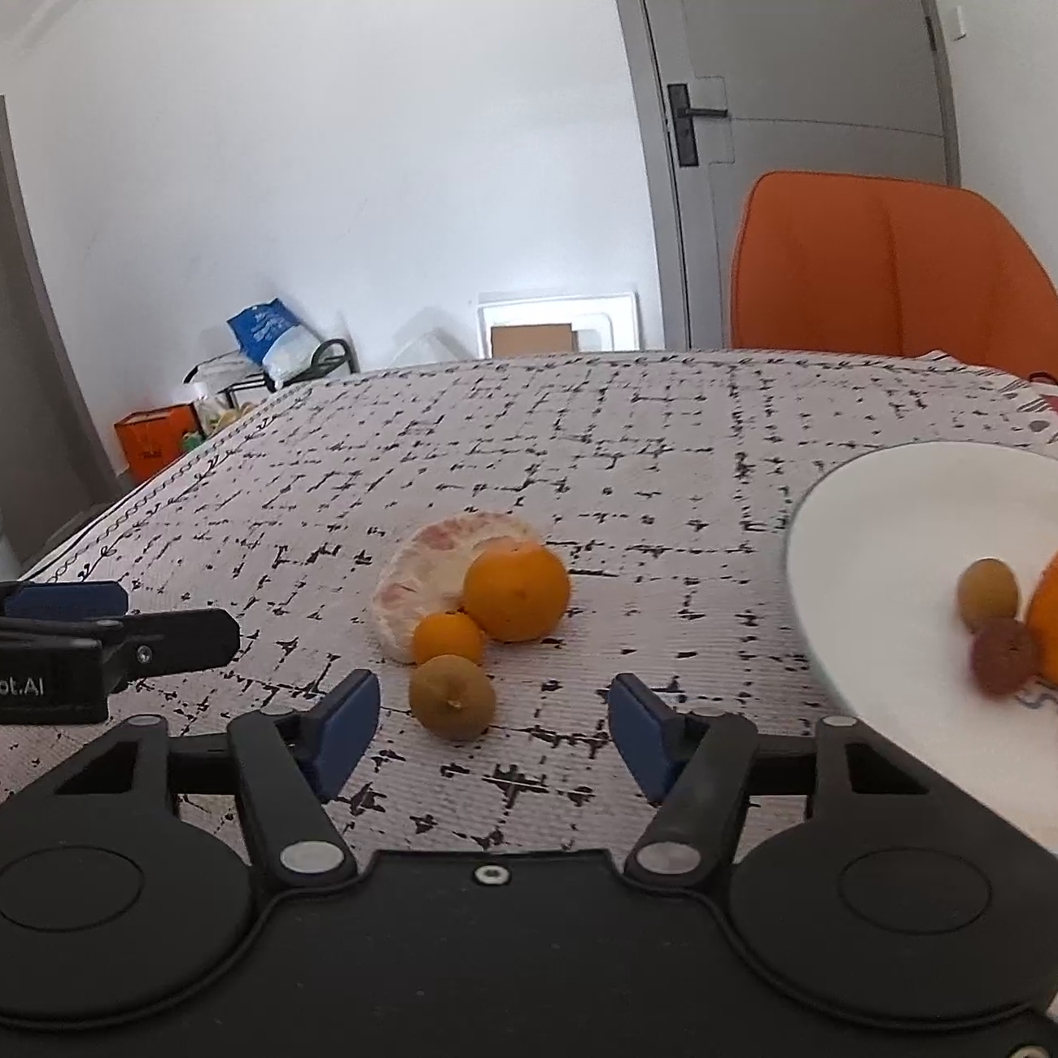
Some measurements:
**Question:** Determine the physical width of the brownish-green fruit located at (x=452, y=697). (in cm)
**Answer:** ~2.7 centimetres.

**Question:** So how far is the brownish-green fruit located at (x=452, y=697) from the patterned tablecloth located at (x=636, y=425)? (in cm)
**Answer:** ~23.5 centimetres.

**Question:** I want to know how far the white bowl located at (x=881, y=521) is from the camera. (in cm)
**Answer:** ~20.2 centimetres.

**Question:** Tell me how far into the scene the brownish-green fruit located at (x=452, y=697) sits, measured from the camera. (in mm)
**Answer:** ~180 millimetres.

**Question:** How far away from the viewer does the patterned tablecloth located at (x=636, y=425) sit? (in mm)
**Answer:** ~358 millimetres.

